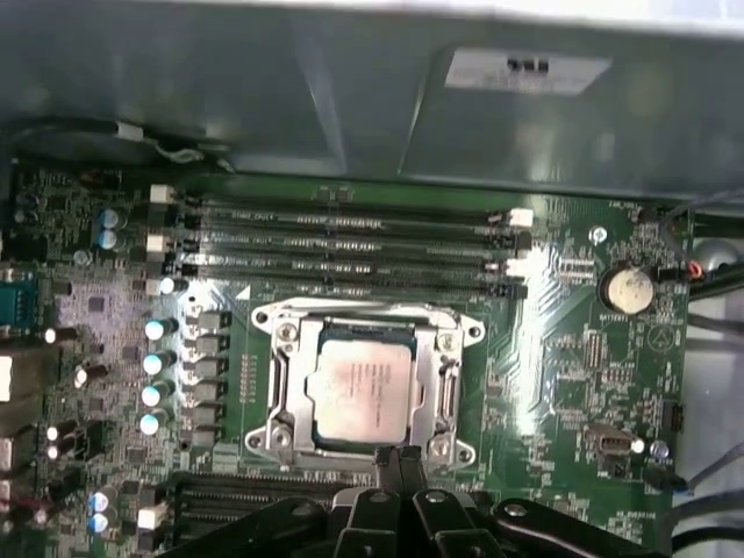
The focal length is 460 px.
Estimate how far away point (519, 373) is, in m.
0.208
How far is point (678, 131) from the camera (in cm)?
12.4
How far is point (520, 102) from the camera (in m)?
0.111
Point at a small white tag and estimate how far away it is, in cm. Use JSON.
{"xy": [477, 69], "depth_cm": 9.5}
